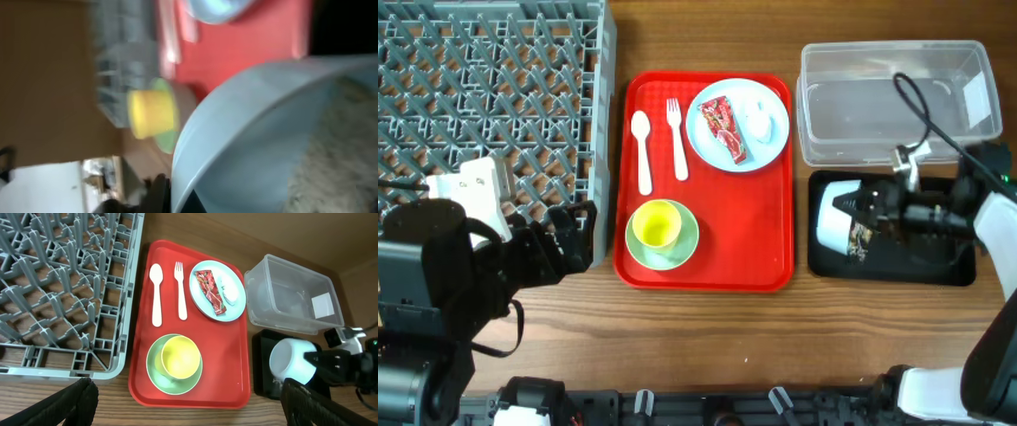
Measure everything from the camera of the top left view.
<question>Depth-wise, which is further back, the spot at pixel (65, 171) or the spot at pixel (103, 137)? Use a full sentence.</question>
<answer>Between the spot at pixel (65, 171) and the spot at pixel (103, 137), the one lying at greater depth is the spot at pixel (65, 171).</answer>
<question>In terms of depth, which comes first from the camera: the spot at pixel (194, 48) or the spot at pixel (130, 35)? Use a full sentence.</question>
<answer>Out of the spot at pixel (194, 48) and the spot at pixel (130, 35), closest to the camera is the spot at pixel (194, 48).</answer>
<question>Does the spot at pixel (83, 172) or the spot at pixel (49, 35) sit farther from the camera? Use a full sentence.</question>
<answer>Measured from the camera, the farther of the spot at pixel (83, 172) and the spot at pixel (49, 35) is the spot at pixel (83, 172).</answer>
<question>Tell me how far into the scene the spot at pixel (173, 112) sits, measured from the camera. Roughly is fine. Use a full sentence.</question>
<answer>In this image, the depth of the spot at pixel (173, 112) is roughly 34 cm.</answer>
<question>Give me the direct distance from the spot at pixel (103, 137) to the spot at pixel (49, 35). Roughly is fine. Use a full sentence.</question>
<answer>The distance separating the spot at pixel (103, 137) and the spot at pixel (49, 35) is roughly 49 cm.</answer>
